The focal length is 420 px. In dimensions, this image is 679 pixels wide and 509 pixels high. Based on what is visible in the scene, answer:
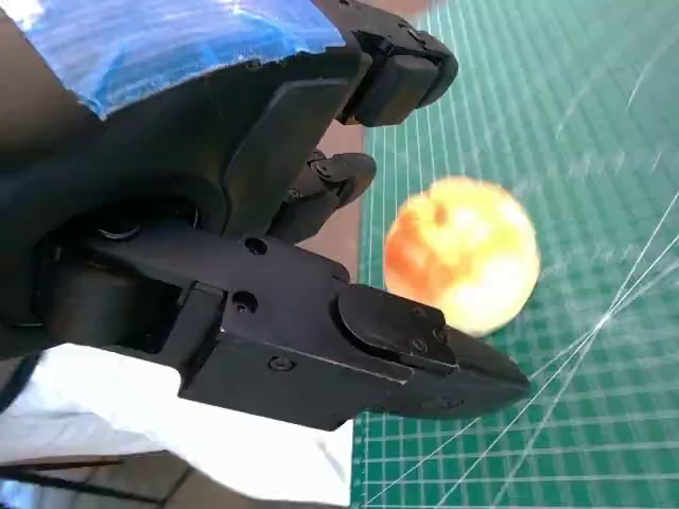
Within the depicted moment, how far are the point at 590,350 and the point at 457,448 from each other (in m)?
0.07

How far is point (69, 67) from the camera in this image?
0.167 feet

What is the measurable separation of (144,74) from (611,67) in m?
0.26

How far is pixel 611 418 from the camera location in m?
0.15

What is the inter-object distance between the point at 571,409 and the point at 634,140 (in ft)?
0.44

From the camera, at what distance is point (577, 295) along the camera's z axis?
181 mm

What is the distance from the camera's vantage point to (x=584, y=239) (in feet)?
0.63

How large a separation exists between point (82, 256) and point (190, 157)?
0.02 m

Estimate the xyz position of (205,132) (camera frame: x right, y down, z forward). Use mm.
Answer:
(-20, -18, 61)

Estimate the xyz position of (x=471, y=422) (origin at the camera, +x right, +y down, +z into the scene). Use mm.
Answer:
(59, 73, 183)

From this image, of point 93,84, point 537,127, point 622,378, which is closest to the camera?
point 93,84

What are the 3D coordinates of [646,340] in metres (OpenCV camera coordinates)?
(0.118, 0.032, 0.158)

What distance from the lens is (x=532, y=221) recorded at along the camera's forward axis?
21.3 centimetres

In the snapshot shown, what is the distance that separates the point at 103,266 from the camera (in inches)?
2.29

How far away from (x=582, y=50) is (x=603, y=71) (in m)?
0.03

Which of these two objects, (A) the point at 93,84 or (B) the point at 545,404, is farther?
(B) the point at 545,404

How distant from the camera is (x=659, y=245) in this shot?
171 mm

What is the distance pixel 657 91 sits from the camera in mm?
205

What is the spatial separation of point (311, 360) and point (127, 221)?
0.113ft

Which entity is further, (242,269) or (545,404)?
(545,404)

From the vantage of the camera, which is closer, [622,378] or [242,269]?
[242,269]

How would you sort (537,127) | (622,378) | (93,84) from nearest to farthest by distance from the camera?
(93,84), (622,378), (537,127)

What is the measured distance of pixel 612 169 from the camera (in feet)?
0.66
